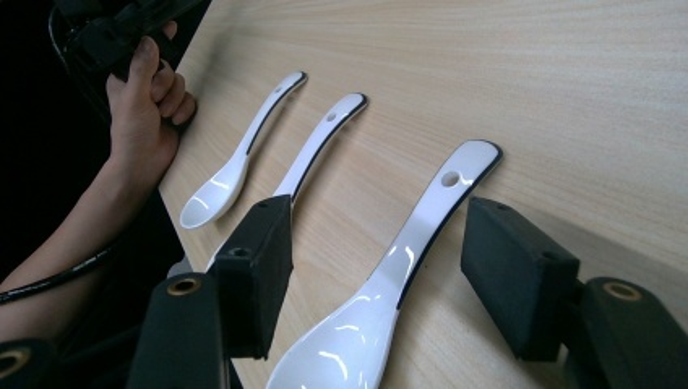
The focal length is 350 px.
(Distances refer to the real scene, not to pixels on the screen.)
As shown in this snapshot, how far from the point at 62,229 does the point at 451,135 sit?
395 mm

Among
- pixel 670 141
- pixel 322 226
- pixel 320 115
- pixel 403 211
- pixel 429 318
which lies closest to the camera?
pixel 670 141

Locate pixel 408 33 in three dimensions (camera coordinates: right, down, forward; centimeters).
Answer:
(3.4, -8.5, 18.6)

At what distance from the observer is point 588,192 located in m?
0.105

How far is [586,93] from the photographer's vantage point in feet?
0.377

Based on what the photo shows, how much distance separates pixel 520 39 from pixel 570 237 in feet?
0.267

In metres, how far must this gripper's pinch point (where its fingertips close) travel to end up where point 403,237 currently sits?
0.025

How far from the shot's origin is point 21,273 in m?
0.347

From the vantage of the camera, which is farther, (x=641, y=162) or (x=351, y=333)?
(x=351, y=333)

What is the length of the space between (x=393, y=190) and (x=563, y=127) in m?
0.068

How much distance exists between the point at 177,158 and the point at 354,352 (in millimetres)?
320

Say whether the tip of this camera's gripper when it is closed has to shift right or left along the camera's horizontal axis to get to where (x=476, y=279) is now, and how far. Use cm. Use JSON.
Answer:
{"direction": "right", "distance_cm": 2.6}

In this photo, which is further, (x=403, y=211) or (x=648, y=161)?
(x=403, y=211)

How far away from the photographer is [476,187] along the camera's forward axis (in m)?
0.131

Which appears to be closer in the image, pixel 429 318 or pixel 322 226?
pixel 429 318

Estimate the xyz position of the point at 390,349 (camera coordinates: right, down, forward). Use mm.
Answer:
(18, 58, 132)

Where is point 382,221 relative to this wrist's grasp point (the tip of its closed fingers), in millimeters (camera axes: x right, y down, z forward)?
(8, 5, 43)

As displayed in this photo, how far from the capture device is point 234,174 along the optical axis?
242 millimetres

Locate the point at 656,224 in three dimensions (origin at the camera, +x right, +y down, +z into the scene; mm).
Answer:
(82, 8, 92)

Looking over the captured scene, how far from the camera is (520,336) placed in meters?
0.073

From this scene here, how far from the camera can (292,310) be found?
175mm

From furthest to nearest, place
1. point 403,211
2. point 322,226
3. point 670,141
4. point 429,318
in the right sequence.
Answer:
point 322,226 → point 403,211 → point 429,318 → point 670,141

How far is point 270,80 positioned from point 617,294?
0.879 feet

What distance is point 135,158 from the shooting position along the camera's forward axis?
34.5 centimetres

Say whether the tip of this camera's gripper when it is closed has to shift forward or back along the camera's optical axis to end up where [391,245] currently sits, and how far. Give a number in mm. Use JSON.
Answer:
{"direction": "forward", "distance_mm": 22}

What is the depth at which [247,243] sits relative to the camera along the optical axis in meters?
0.075

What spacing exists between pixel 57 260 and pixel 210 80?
0.785 ft
